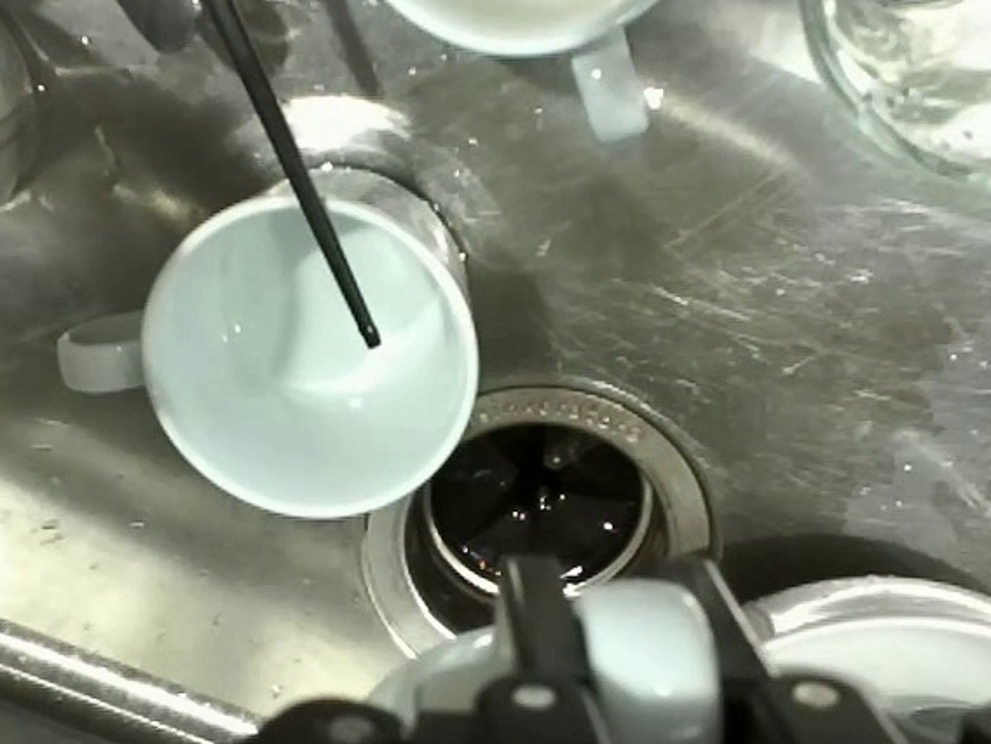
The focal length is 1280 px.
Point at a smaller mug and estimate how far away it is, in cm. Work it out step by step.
Location: (316, 421)
Edge pixels: (197, 231), (406, 493)
Span in pixels = sqrt((406 - 197)^2 + (493 - 231)^2) = 335 px
Real span: about 8.7 cm
Distance from the camera = focal length * real span / span in pixels = 1280 * 8.7 / 335 = 33.2 cm
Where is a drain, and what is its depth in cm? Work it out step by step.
Location: (564, 482)
Edge pixels: (364, 555), (672, 444)
Span in pixels = sqrt((672 - 364)^2 + (555 - 444)^2) = 327 px
Real span: about 10.8 cm
Distance from the camera = focal length * real span / span in pixels = 1280 * 10.8 / 327 = 42.3 cm
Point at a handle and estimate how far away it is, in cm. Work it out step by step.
Location: (611, 89)
Edge pixels: (597, 45), (628, 137)
Span in pixels = sqrt((628 - 597)^2 + (137 - 45)^2) = 97 px
Real span: about 2.3 cm
Distance from the camera = focal length * real span / span in pixels = 1280 * 2.3 / 97 = 30.4 cm
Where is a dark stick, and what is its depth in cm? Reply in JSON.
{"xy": [271, 107], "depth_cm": 29.7}
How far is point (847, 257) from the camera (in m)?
0.368
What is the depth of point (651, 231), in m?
0.373
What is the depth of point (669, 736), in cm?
13.9
